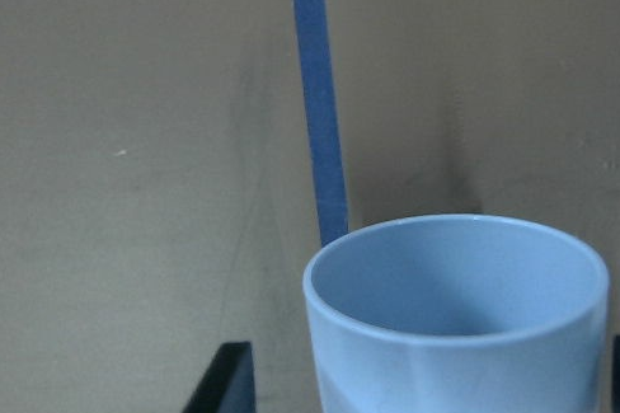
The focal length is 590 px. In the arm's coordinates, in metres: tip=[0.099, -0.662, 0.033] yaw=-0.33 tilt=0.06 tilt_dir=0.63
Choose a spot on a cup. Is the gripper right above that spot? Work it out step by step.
Cup: at (456, 324)
Spot straight below the gripper: (428, 351)
Error right in the image: about 0.011 m
Error up in the image: about -0.001 m
Image right, in the arm's axes = (cos(yaw), sin(yaw)) = (cos(-0.33), sin(-0.33)) = (0.946, -0.324)
Image up, in the arm's axes = (-sin(yaw), cos(yaw)) = (0.324, 0.946)
Move = error right * image right + error up * image up = 0.011 * (0.946, -0.324) + (-0.001) * (0.324, 0.946) = (0.010, -0.005) m
Goal = tip + move = (0.099, -0.662) + (0.010, -0.005) = (0.109, -0.667) m
Length of the move = sqrt(0.010^2 + (-0.005)^2) = 0.011 m
Lined up (within 0.02 m)? 0.011 < 0.02, so yes
